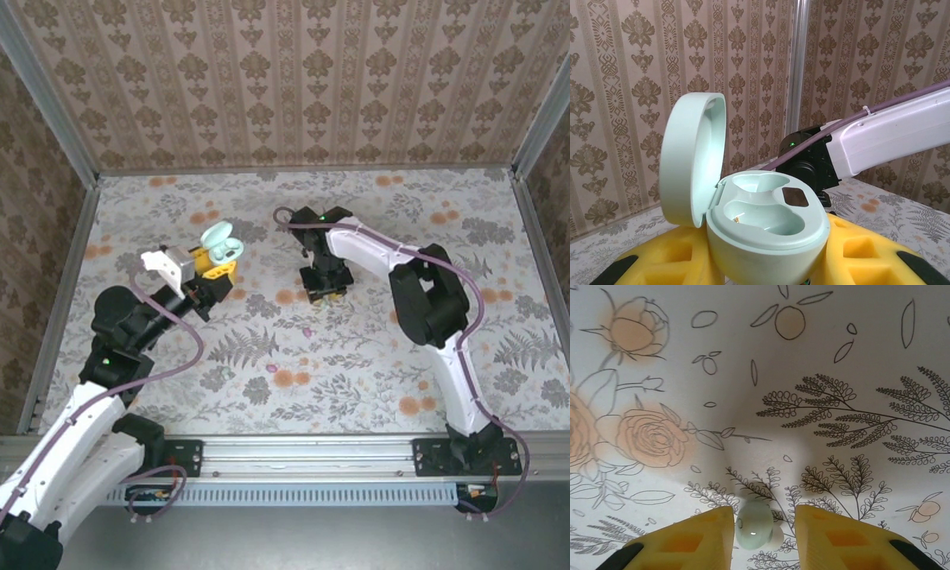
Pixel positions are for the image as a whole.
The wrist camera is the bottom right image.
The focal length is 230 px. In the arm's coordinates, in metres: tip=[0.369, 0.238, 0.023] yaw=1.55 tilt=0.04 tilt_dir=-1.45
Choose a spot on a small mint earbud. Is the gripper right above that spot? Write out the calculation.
Small mint earbud: at (755, 524)
Going straight down, the gripper lands at: (764, 515)
Gap right in the picture ≈ -0.004 m
Gap up in the picture ≈ -0.002 m
Picture right, in the arm's axes = (cos(yaw), sin(yaw)) = (cos(1.55), sin(1.55)) = (0.021, 1.000)
Picture up, in the arm's axes = (-sin(yaw), cos(yaw)) = (-1.000, 0.021)
Move = gap right * picture right + gap up * picture up = -0.004 * (0.021, 1.000) + (-0.002) * (-1.000, 0.021) = (0.002, -0.004) m
Target = tip + move = (0.369, 0.238) + (0.002, -0.004) = (0.371, 0.234) m
Distance to move = sqrt(0.002^2 + (-0.004)^2) = 0.004 m
Lined up (within 0.02 m)? 0.004 < 0.02, so yes
